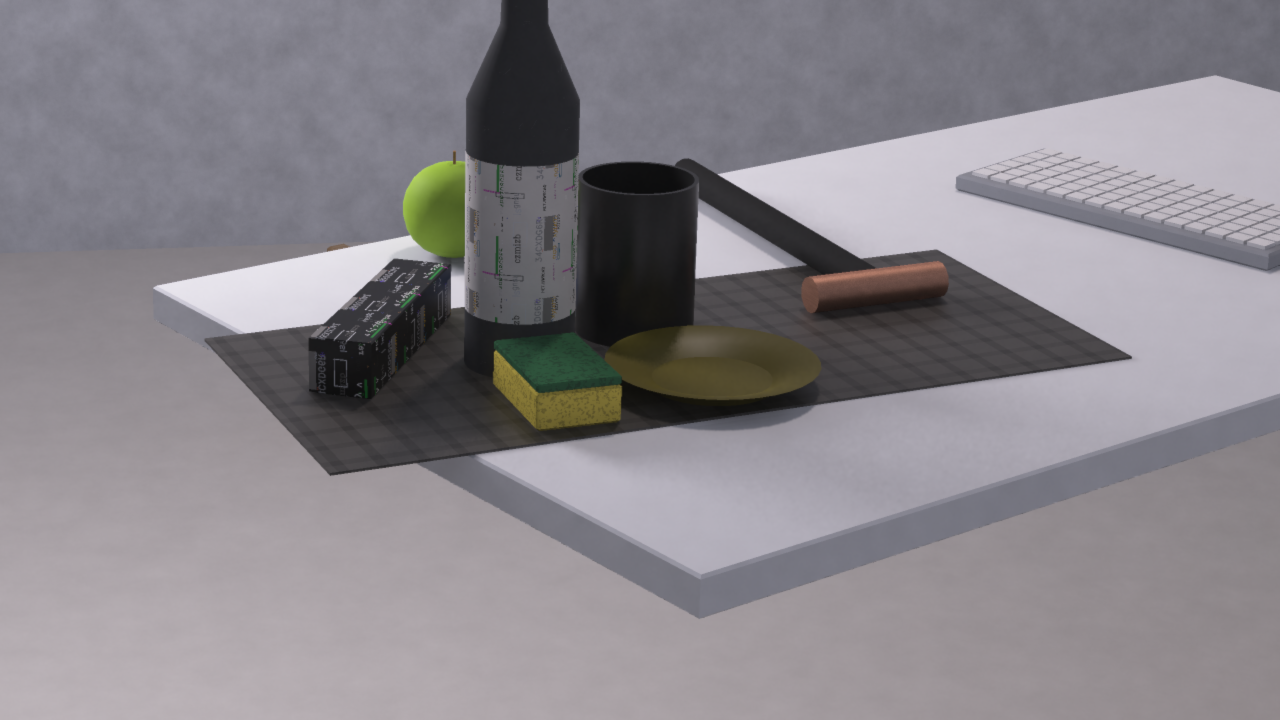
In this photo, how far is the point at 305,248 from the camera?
15.676 ft

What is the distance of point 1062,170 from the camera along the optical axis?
2.315 meters

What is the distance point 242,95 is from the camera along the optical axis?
15.389ft

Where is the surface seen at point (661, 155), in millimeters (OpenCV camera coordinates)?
(39, -368, 4879)

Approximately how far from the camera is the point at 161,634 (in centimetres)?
331.4

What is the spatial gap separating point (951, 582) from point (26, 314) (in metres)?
1.693

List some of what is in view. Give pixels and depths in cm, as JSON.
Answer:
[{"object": "hammer", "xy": [821, 254], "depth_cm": 205.6}, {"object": "sponge", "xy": [557, 381], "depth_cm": 174.5}]

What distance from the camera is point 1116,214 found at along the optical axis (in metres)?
2.207

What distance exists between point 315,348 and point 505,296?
132 millimetres

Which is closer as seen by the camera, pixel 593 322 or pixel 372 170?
pixel 593 322

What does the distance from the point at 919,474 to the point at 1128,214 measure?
22.83 inches

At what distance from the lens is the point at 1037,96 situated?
196.19 inches

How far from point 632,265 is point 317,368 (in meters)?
0.236

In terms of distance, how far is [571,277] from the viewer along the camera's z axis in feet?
6.028

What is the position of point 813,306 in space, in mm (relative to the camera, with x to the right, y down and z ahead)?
(127, -39, 1982)

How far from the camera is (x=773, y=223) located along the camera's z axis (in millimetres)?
2124

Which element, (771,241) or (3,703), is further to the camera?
(3,703)

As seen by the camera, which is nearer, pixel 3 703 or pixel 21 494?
pixel 3 703
